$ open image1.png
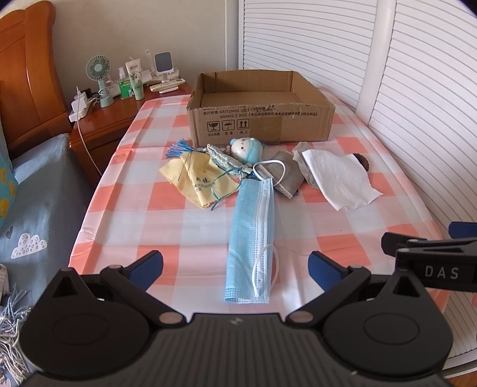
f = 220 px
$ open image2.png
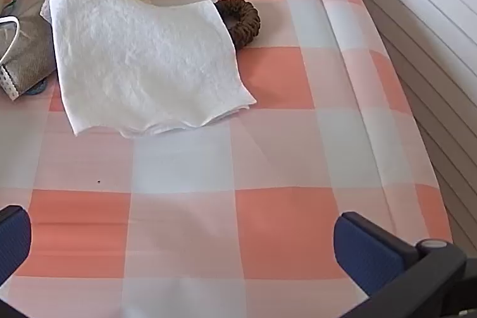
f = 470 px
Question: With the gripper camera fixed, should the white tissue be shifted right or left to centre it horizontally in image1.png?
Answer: Left.

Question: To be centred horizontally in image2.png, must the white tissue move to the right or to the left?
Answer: Right.

